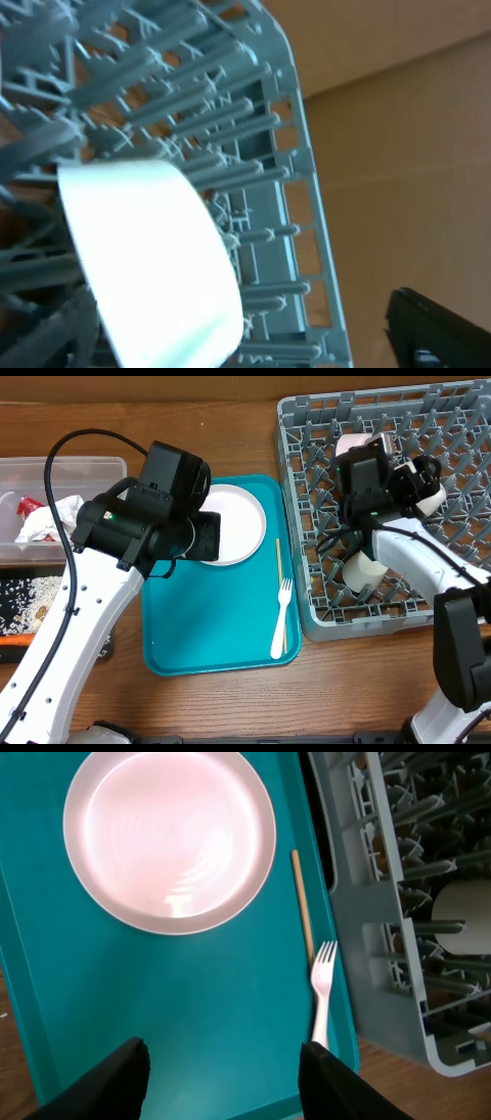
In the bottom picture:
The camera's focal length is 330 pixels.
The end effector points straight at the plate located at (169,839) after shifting 51 mm left and 17 mm up.
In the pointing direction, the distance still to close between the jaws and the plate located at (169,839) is 246 mm.
